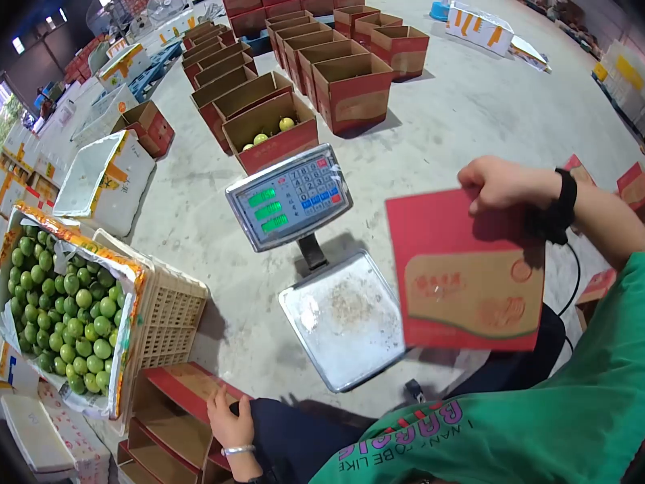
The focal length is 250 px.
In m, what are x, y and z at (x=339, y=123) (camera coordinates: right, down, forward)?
(0.069, -0.497, 0.957)

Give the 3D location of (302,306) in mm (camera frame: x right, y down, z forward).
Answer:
(-58, 184, 689)

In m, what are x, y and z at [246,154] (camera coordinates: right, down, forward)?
(-0.225, -0.255, 0.673)

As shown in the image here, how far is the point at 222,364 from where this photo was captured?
0.725 m

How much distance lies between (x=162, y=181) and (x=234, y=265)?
2.073 feet

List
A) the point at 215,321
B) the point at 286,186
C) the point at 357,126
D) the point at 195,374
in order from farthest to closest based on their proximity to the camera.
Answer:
the point at 357,126 > the point at 215,321 > the point at 195,374 > the point at 286,186

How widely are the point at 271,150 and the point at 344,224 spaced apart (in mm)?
359

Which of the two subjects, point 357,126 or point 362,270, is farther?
point 357,126

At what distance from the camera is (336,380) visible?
0.603 metres

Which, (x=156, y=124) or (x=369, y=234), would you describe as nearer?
(x=369, y=234)

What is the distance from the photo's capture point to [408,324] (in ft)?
1.361

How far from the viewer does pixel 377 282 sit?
693mm

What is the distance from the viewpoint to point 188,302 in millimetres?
709

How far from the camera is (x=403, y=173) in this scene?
918mm

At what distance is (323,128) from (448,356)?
1.046 metres

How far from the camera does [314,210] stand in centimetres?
52.1

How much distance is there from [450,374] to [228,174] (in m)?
1.149

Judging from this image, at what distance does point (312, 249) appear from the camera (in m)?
0.771

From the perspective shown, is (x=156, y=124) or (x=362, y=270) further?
(x=156, y=124)

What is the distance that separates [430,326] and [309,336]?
37.2 cm

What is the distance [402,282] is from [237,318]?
59.5 cm

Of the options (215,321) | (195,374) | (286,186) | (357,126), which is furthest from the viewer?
(357,126)

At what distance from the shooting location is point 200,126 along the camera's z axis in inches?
46.03
